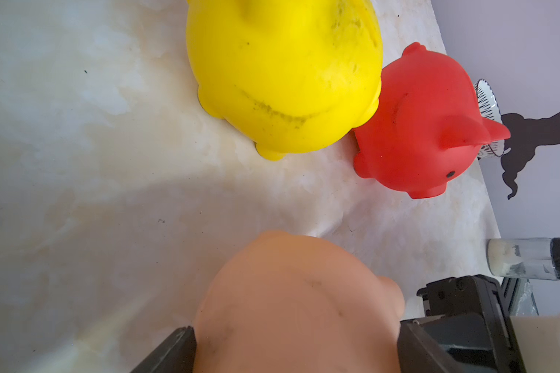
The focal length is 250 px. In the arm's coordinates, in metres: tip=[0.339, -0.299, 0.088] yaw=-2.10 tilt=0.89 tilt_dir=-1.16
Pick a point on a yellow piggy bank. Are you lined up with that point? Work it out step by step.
Yellow piggy bank: at (284, 51)
Going straight down, the gripper lands at: (293, 342)
Gap right in the image ≈ -0.010 m
Gap up in the image ≈ 0.111 m
Image right, in the arm's axes = (cos(yaw), sin(yaw)) = (cos(-2.10), sin(-2.10)) = (-0.505, -0.863)
Image up, in the arm's axes = (-sin(yaw), cos(yaw)) = (0.863, -0.505)
Move = gap right × image right + gap up × image up = -0.010 × (-0.505, -0.863) + 0.111 × (0.863, -0.505) = (0.101, -0.047) m
Target = tip + move = (0.339, -0.299) + (0.101, -0.047) = (0.440, -0.346) m
Length of the move = √(0.101² + (-0.047)²) = 0.111 m
Lined up (within 0.02 m)? 0.111 ≥ 0.02, so no
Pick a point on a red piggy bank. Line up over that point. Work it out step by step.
Red piggy bank: at (427, 131)
Going straight down, the gripper lands at: (293, 342)
Gap right in the image ≈ 0.126 m
Gap up in the image ≈ 0.119 m
Image right, in the arm's axes = (cos(yaw), sin(yaw)) = (cos(-2.10), sin(-2.10)) = (-0.505, -0.863)
Image up, in the arm's axes = (-sin(yaw), cos(yaw)) = (0.863, -0.505)
Move = gap right × image right + gap up × image up = 0.126 × (-0.505, -0.863) + 0.119 × (0.863, -0.505) = (0.039, -0.169) m
Target = tip + move = (0.339, -0.299) + (0.039, -0.169) = (0.378, -0.468) m
Length of the move = √(0.039² + (-0.169)²) = 0.173 m
Lined up to begin with (within 0.02 m)? 0.173 ≥ 0.02, so no
